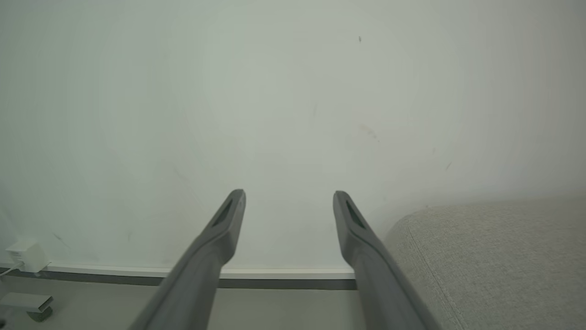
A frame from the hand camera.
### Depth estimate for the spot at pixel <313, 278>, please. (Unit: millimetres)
About 604 mm.

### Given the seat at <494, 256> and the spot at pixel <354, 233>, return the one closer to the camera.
The spot at pixel <354, 233>.

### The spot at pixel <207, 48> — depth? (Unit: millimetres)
About 400 mm.

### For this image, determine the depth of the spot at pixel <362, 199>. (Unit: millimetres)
About 500 mm.

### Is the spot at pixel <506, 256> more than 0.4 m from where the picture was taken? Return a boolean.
False

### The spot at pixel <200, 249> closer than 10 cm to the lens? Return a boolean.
True

